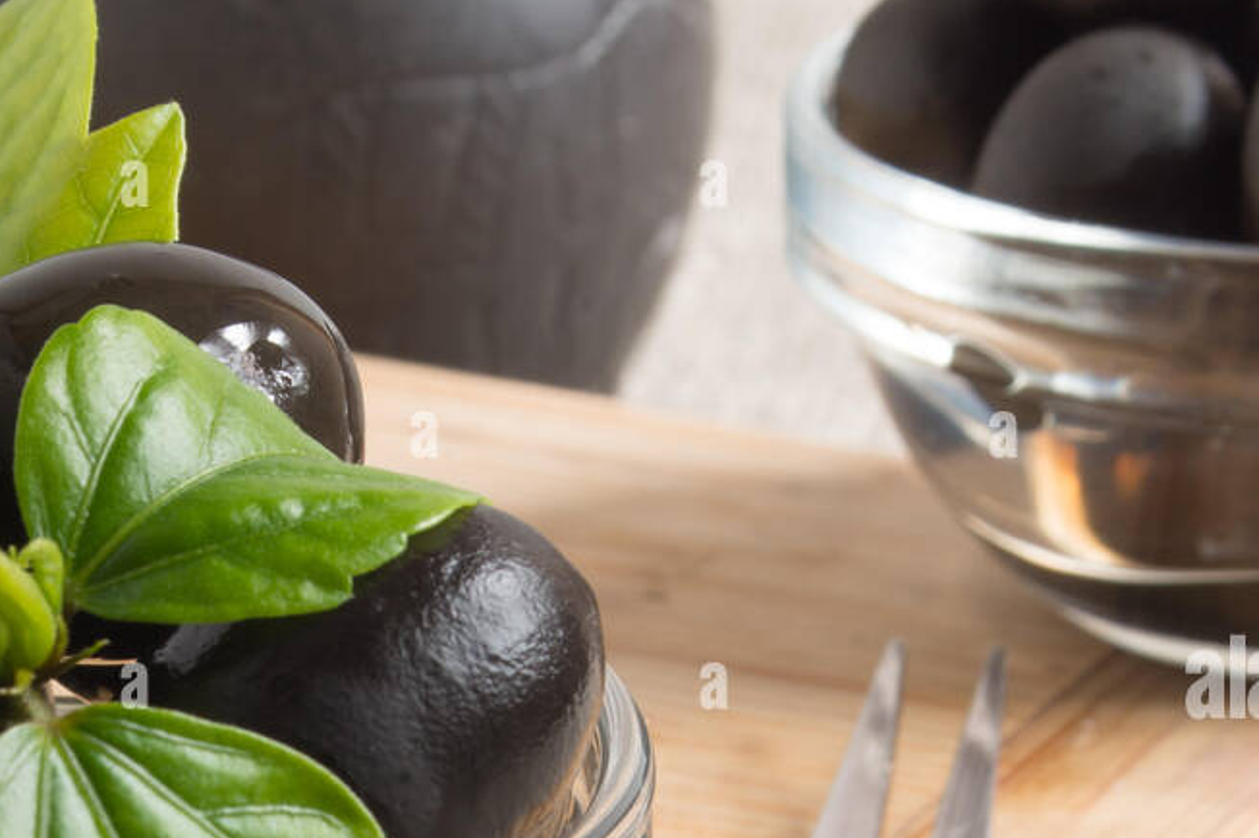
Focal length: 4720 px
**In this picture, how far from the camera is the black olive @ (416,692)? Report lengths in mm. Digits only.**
321

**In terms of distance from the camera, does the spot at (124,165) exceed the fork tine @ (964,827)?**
no

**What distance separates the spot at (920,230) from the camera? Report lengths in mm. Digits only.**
488

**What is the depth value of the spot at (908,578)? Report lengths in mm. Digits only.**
531

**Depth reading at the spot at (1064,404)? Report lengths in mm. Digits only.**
486

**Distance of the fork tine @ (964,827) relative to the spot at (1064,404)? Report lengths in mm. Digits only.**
54

